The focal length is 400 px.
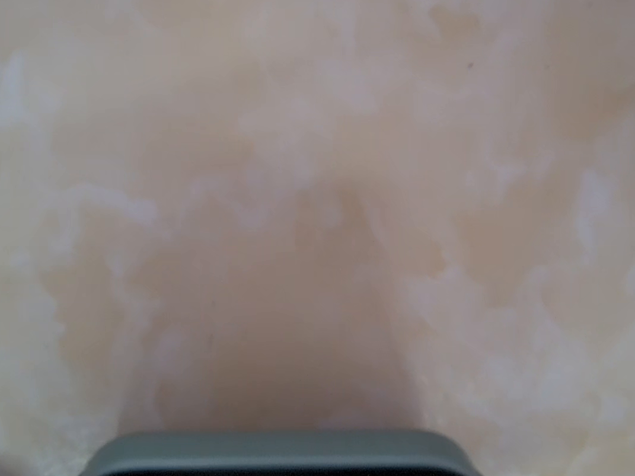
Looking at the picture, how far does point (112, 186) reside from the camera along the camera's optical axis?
8.2 cm

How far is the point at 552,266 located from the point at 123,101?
10.7 cm

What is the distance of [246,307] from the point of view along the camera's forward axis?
9.1cm

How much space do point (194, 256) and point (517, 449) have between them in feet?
0.31

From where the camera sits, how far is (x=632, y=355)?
113 millimetres

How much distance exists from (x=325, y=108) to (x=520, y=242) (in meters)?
0.06

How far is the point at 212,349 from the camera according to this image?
0.09m

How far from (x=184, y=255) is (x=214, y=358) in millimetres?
23

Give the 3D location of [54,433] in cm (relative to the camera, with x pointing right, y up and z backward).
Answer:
(-6.0, -4.2, -8.4)

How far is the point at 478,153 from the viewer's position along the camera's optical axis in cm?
9.9

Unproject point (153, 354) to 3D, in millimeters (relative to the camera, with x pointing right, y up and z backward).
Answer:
(-38, -25, -87)

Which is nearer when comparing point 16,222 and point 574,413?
point 16,222

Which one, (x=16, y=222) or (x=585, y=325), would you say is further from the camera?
(x=585, y=325)

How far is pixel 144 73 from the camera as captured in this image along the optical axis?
8.1 centimetres

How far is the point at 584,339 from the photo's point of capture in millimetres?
109

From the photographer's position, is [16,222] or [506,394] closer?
[16,222]

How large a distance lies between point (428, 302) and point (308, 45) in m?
0.06

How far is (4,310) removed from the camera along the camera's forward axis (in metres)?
0.08

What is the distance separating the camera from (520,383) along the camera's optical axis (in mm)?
107

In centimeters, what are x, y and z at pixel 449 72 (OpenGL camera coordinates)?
(2.9, 3.5, -9.5)

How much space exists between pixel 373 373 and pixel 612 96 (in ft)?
0.28
